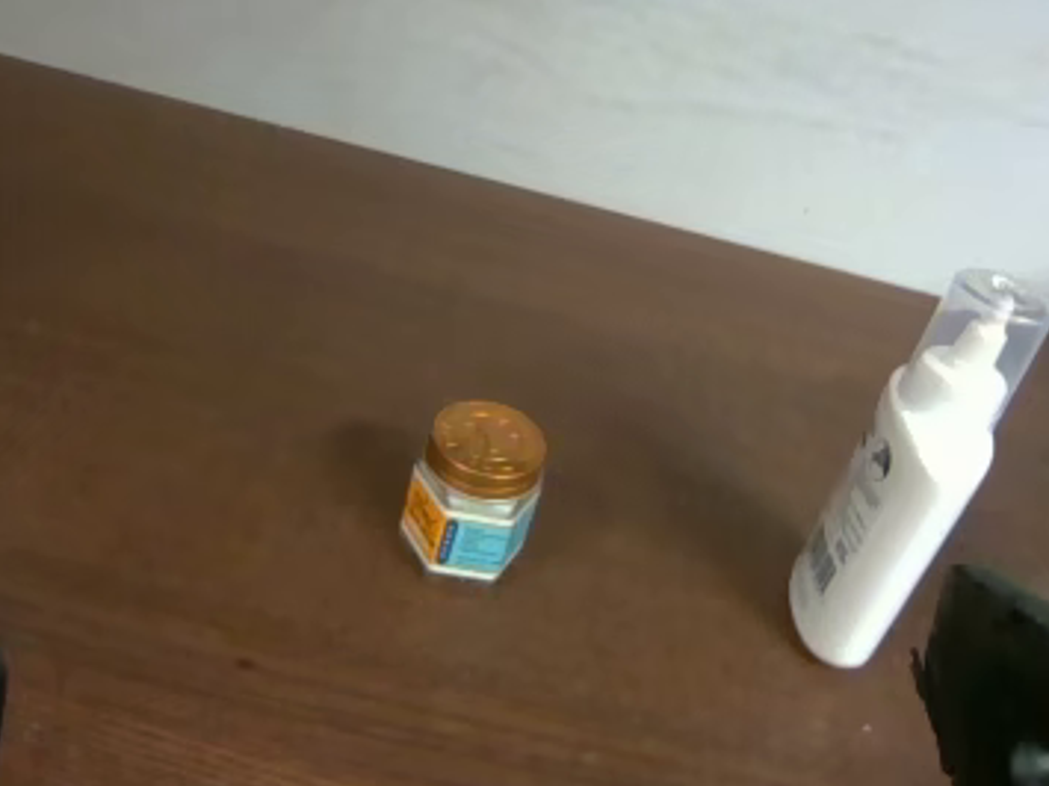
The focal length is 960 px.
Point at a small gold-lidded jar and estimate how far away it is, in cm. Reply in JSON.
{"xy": [474, 491], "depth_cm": 30.2}
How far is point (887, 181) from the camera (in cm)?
59.4
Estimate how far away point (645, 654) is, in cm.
31.4
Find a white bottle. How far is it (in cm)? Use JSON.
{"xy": [920, 462], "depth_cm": 28.1}
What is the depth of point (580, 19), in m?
0.577
